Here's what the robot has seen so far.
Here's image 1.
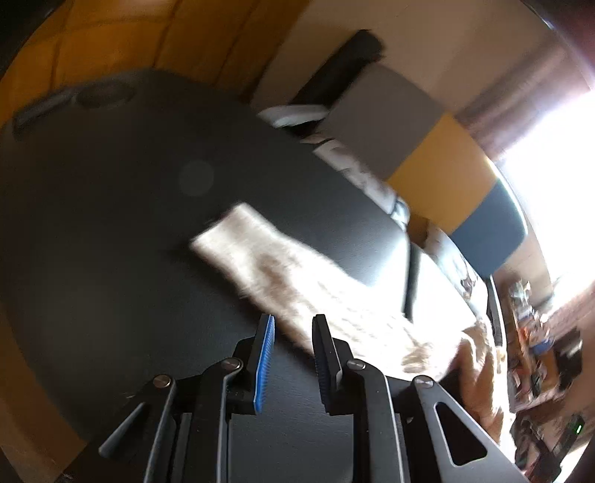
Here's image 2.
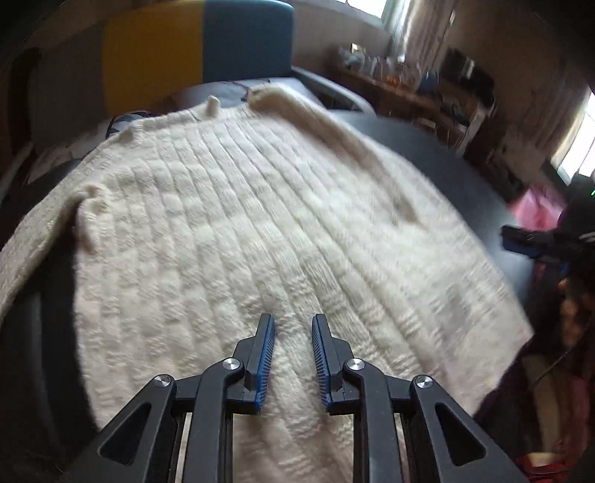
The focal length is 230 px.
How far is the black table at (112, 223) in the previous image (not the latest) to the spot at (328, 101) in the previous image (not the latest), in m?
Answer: 0.976 m.
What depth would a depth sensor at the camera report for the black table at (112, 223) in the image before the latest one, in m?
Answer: 0.152 m.
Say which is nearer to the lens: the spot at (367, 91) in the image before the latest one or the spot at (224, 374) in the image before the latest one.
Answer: The spot at (224, 374) in the image before the latest one.
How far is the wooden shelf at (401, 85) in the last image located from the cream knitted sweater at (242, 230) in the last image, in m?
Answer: 1.507 m.
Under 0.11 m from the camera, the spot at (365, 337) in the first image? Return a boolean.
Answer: False
